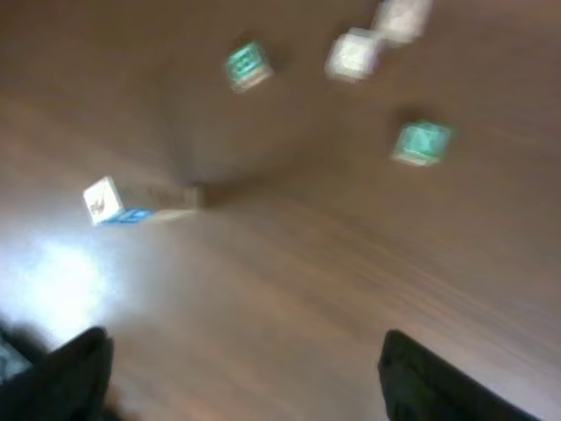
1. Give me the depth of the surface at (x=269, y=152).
426 millimetres
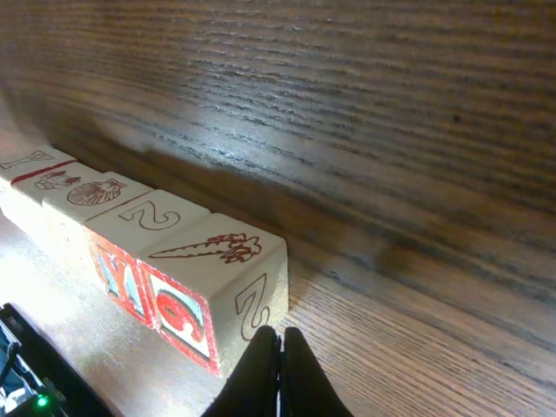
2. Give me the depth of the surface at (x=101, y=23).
121 millimetres
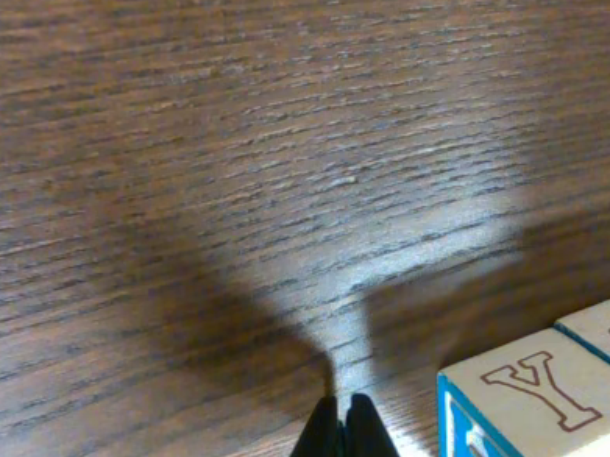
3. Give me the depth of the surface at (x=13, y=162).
69 millimetres
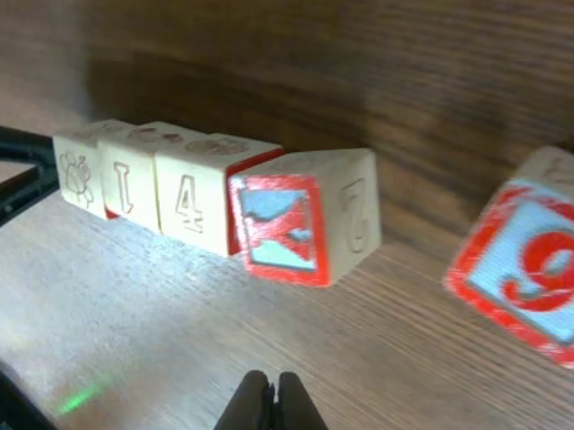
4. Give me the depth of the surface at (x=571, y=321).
88 millimetres
